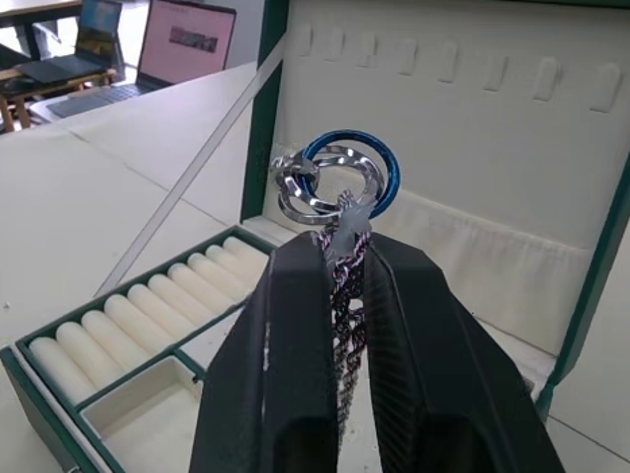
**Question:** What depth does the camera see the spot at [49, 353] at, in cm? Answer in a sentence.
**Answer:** The camera is separated from the spot at [49, 353] by 28 cm.

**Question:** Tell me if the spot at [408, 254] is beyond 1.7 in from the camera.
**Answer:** yes

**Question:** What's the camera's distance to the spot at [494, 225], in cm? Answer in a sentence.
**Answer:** The range from the camera to the spot at [494, 225] is 28 cm.

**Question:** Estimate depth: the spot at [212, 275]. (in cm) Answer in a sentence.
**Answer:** The range from the camera to the spot at [212, 275] is 33 cm.

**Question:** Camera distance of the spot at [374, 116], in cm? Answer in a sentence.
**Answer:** The spot at [374, 116] has a depth from the camera of 32 cm.

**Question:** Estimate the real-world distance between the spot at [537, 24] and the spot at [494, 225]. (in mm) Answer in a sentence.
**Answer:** The Euclidean distance from the spot at [537, 24] to the spot at [494, 225] measures 101 mm.

